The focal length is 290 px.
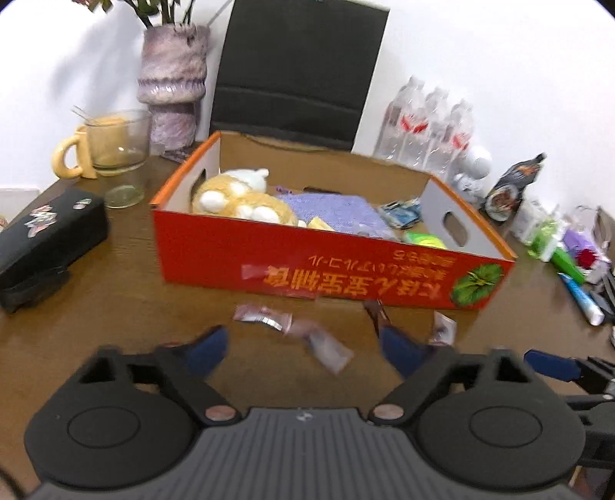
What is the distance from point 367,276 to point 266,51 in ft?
1.289

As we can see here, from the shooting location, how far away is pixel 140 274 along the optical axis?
220 mm

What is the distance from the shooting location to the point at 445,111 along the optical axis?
1.737ft

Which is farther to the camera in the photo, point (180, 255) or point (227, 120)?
point (227, 120)

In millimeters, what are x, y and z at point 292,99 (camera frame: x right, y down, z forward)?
(-23, -264, 425)

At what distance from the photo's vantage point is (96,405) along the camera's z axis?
0.049 m

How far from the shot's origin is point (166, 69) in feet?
1.171

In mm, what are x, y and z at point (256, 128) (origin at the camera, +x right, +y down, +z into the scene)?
(-84, -223, 451)

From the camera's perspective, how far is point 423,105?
0.517 m

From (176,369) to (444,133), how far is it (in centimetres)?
64.8

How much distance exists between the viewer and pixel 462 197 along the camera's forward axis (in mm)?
615

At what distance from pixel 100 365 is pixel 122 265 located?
0.598 feet

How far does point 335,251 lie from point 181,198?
0.139 meters

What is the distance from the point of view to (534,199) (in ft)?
2.216

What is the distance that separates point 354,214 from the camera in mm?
361

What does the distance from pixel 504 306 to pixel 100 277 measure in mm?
438

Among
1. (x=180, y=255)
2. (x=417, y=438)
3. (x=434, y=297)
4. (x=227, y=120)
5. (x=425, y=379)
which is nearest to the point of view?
(x=417, y=438)

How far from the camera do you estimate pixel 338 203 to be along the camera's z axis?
0.368m

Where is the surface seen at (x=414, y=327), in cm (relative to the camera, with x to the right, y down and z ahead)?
(9.6, 6.1, 23.7)

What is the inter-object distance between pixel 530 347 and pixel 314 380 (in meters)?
0.257

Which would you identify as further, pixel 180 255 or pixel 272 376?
pixel 180 255

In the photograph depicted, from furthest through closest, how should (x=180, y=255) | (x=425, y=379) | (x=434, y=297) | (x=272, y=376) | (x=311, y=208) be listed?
1. (x=311, y=208)
2. (x=434, y=297)
3. (x=180, y=255)
4. (x=272, y=376)
5. (x=425, y=379)

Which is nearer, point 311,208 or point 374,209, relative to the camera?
point 311,208
